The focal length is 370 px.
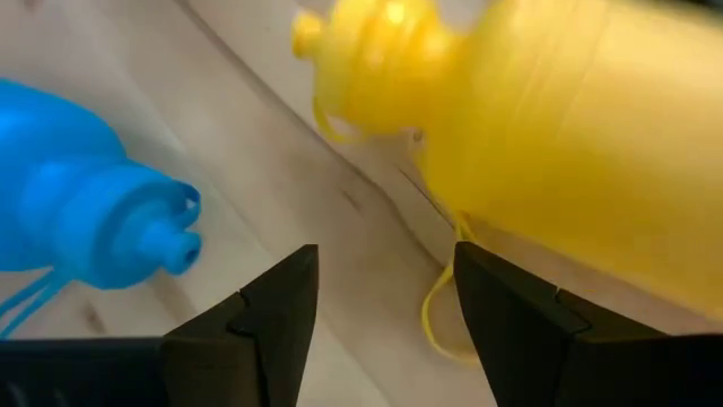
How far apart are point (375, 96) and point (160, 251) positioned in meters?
0.09

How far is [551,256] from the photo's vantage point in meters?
0.15

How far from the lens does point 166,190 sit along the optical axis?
14.3cm

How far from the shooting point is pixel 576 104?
0.09 metres

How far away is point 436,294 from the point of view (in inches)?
6.07

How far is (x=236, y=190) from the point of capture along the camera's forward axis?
0.18 metres

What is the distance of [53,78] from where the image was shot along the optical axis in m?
0.20

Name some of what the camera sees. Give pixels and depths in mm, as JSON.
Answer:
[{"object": "yellow plastic bottle", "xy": [565, 135], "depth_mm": 88}]

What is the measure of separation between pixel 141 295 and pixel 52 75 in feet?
0.45

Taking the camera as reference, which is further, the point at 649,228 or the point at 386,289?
the point at 386,289

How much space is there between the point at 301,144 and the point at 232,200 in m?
0.04

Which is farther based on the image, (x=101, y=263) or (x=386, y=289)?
(x=386, y=289)

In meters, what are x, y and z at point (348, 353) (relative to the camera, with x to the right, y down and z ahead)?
(-0.005, 0.066, 0.159)

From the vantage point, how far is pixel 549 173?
9.2 cm

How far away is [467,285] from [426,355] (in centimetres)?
6.8

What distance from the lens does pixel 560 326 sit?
0.06 metres

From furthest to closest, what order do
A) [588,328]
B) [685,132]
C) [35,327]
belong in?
1. [35,327]
2. [685,132]
3. [588,328]

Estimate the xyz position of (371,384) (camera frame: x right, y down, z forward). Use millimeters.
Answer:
(5, 78, 156)
